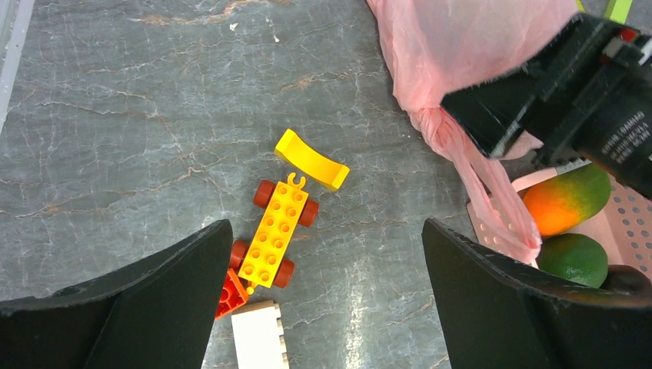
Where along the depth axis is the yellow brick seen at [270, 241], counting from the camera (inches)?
That's 12.2 in.
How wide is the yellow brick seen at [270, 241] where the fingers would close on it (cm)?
roughly 3.2 cm
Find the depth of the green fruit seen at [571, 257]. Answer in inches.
I'd say 13.6 in.
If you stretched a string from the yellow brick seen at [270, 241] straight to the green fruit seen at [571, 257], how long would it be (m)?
Somewhere around 0.311 m.
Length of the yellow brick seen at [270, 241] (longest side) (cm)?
I'd guess 9.9 cm.
